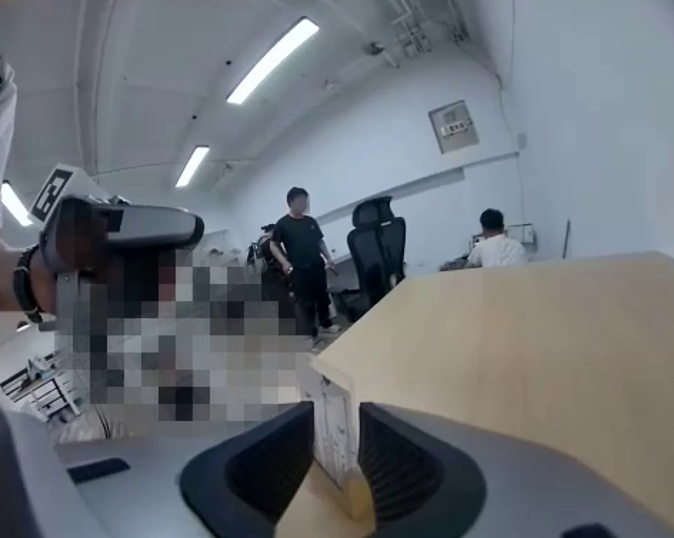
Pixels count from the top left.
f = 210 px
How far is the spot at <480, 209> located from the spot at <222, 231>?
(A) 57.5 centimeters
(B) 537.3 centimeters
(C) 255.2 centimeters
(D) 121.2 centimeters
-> B
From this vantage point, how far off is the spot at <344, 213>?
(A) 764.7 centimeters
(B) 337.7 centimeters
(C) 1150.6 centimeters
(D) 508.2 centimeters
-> B
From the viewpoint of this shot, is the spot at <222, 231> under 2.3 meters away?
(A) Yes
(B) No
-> B
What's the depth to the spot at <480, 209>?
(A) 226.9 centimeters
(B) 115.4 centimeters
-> A
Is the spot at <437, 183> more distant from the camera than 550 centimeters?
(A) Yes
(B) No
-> B
